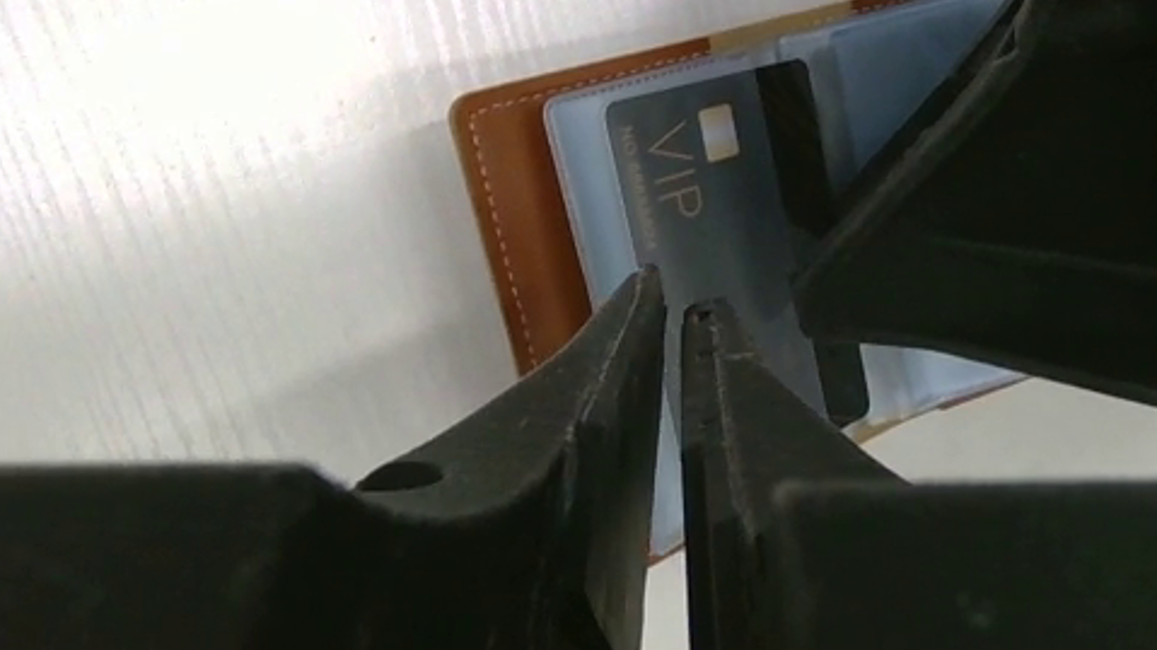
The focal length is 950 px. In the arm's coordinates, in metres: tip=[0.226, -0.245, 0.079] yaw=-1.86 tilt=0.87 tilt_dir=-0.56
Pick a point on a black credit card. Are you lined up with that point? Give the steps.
Black credit card: pixel (721, 165)
Spot straight below the gripper: (604, 277)
Gap right in the picture ≈ 0.025 m
Gap up in the picture ≈ 0.023 m
Picture right, in the arm's axes = (cos(yaw), sin(yaw)) = (cos(-1.86), sin(-1.86)) = (-0.285, -0.958)
Picture up, in the arm's axes = (-sin(yaw), cos(yaw)) = (0.958, -0.285)
Move = gap right * picture right + gap up * picture up = 0.025 * (-0.285, -0.958) + 0.023 * (0.958, -0.285) = (0.015, -0.031) m
New position = tip + move = (0.226, -0.245) + (0.015, -0.031) = (0.241, -0.276) m
Length of the move = sqrt(0.015^2 + (-0.031)^2) = 0.034 m
Lined up (within 0.02 m)? 0.034 >= 0.02, so no
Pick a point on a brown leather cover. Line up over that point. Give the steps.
Brown leather cover: pixel (496, 122)
Spot straight below the gripper: (604, 277)
Gap right in the picture ≈ -0.021 m
Gap up in the picture ≈ 0.032 m
Picture right, in the arm's axes = (cos(yaw), sin(yaw)) = (cos(-1.86), sin(-1.86)) = (-0.285, -0.958)
Picture up, in the arm's axes = (-sin(yaw), cos(yaw)) = (0.958, -0.285)
Move = gap right * picture right + gap up * picture up = -0.021 * (-0.285, -0.958) + 0.032 * (0.958, -0.285) = (0.037, 0.011) m
New position = tip + move = (0.226, -0.245) + (0.037, 0.011) = (0.263, -0.234) m
Length of the move = sqrt(0.037^2 + 0.011^2) = 0.039 m
Lined up before the move (within 0.02 m)? 0.039 >= 0.02, so no
